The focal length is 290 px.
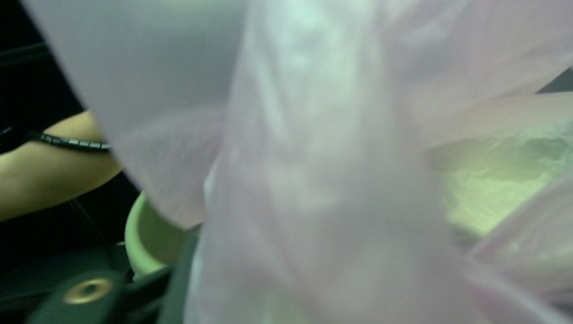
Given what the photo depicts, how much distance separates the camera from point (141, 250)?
6.98 inches

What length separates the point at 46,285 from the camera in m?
0.46

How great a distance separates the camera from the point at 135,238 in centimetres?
18.6
